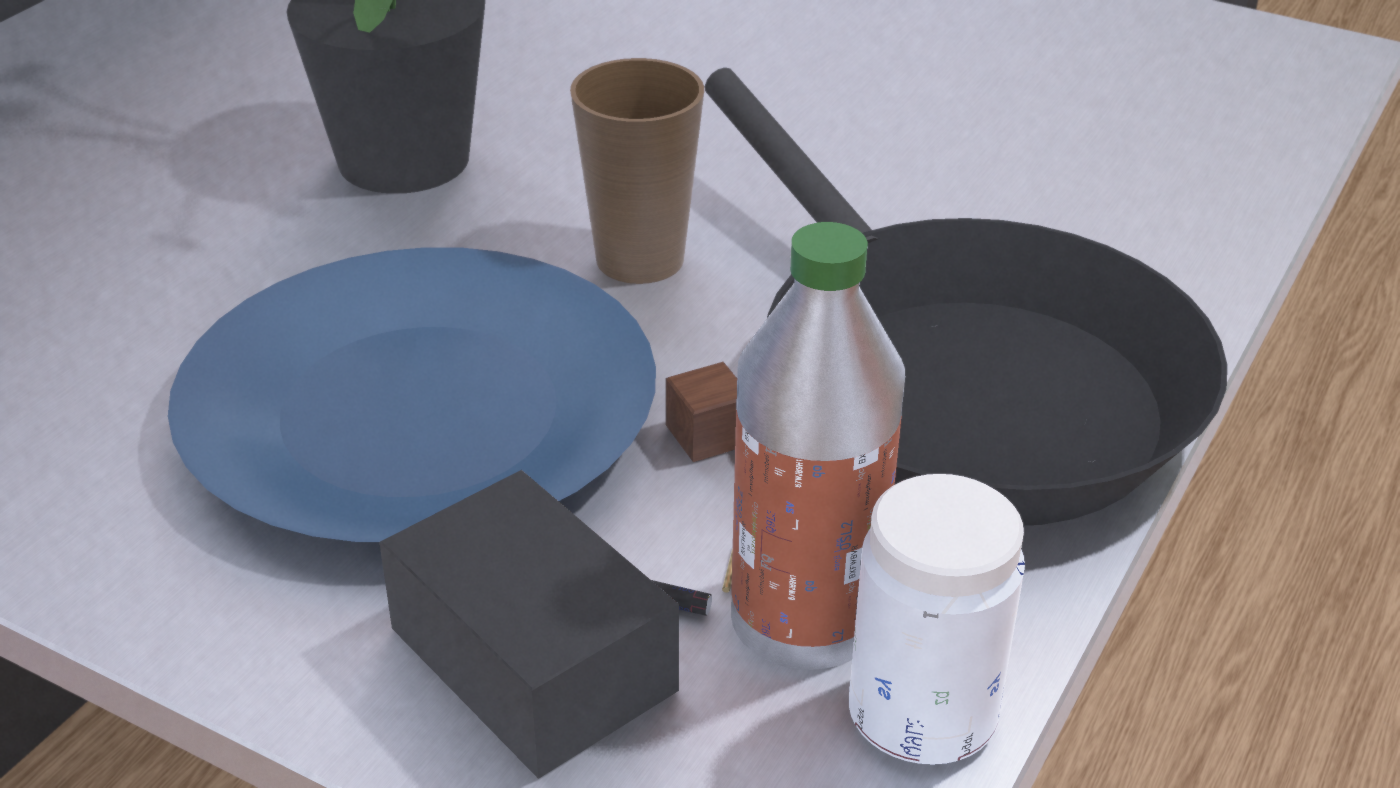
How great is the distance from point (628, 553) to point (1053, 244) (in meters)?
0.33

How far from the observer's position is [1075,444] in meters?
0.90

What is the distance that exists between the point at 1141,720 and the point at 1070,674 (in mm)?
893

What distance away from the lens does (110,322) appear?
0.98 meters

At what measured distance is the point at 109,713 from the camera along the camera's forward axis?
161.1 cm

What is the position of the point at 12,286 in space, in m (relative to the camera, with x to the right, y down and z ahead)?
(-0.405, -0.063, 1.013)

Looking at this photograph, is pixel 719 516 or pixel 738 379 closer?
pixel 738 379

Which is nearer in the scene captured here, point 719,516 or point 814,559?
point 814,559

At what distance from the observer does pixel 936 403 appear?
925 millimetres

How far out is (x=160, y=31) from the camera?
127.9 centimetres

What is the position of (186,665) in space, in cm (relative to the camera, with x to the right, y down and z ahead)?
(-23.2, 12.3, 77.6)

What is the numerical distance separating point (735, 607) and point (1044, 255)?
325mm

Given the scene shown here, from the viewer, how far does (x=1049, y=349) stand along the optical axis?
965 millimetres

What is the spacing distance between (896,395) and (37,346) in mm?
525

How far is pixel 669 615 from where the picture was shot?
2.400ft

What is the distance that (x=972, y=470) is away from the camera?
2.892 feet
